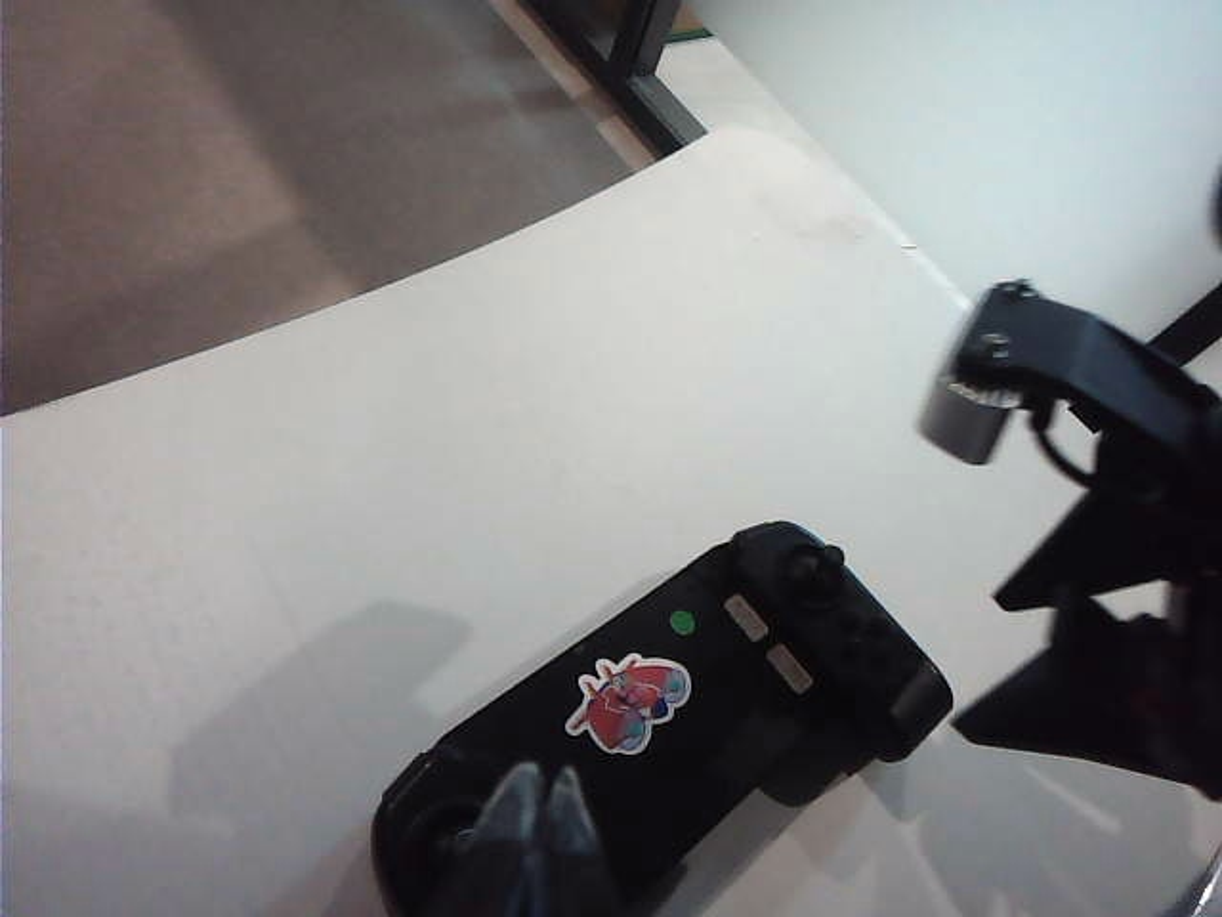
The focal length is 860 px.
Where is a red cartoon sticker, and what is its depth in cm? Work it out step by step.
Position in the image: (634, 696)
Edge pixels: (615, 752), (642, 658)
Span in the image = sqrt((642 - 615)^2 + (752 - 658)^2) = 98 px
Actual span: about 3.6 cm
Distance from the camera = focal length * actual span / span in the image = 860 * 3.6 / 98 = 31.6 cm
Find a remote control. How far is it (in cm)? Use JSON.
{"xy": [757, 673], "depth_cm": 33.5}
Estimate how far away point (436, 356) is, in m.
0.405
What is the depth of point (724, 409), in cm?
44.0
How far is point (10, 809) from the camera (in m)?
0.267
